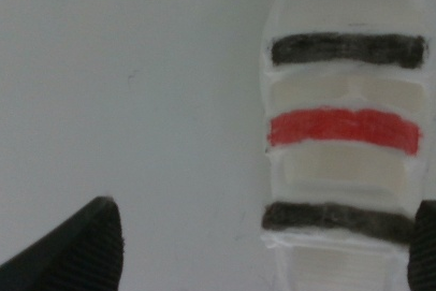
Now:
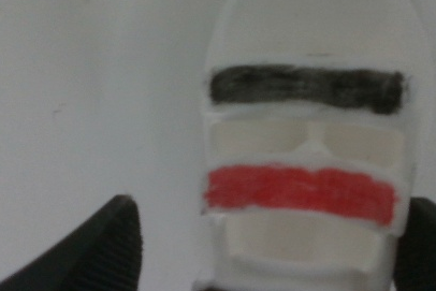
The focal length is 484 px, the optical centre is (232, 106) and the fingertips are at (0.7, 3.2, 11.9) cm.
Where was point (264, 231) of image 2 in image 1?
[317, 158]
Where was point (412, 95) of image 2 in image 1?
[431, 53]
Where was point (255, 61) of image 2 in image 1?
[306, 31]
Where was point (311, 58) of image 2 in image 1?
[351, 27]
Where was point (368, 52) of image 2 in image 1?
[396, 21]
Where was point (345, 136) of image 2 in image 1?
[378, 88]
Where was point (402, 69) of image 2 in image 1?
[422, 34]
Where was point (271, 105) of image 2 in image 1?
[320, 64]
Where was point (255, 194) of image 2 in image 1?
[309, 131]
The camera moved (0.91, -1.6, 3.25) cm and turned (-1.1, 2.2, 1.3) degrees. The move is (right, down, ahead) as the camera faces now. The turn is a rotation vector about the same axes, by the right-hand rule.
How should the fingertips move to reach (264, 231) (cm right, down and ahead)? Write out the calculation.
Match in image 1: (317, 158)
Lens distortion: small
Corrected for the turn = (317, 158) rotated by (1.1, -2.2, -1.3) degrees = (299, 147)
Parallax in y = 147 - 231 = -84 px
Pixels from centre = 147 - 106 = 41 px
Depth = (focal length * move down - pixels from centre * move ahead) / parallax = (484 * (-1.6) - 41 * 3.25) / (-84) = (-774.4 - 133.25) / (-84) = -907.65 / (-84) = 10.8 cm
Right of the camera = (x - centre x) * depth / focal length = (264 - 232) * 10.8 / 484 = 0.7 cm
Down from the camera = (y - centre y) * depth / focal length = (231 - 106) * 10.8 / 484 = 2.8 cm
Offset = (right, down, depth) - fingertips = (0.7, 2.8, 10.8) - (0.7, 3.2, 11.9) = (0.0, -0.4, -1.1) cm
Would closing now pinch that exact spot? yes
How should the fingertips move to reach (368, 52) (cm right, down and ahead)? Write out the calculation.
Match in image 1: (396, 21)
Lens distortion: small
Corrected for the turn = (396, 21) rotated by (1.1, -2.2, -1.3) degrees = (374, 9)
Parallax in y = 9 - 52 = -43 px
Pixels from centre = 9 - 106 = -97 px
Depth = (focal length * move down - pixels from centre * move ahead) / parallax = (484 * (-1.6) - (-97) * 3.25) / (-43) = (-774.4 - (-315.25)) / (-43) = -459.15 / (-43) = 10.7 cm
Right of the camera = (x - centre x) * depth / focal length = (368 - 232) * 10.7 / 484 = 3.0 cm
Down from the camera = (y - centre y) * depth / focal length = (52 - 106) * 10.7 / 484 = -1.2 cm
Offset = (right, down, depth) - fingertips = (3.0, -1.2, 10.7) - (0.7, 3.2, 11.9) = (2.3, -4.4, -1.2) cm
Would closing now pinch that exact spot? no
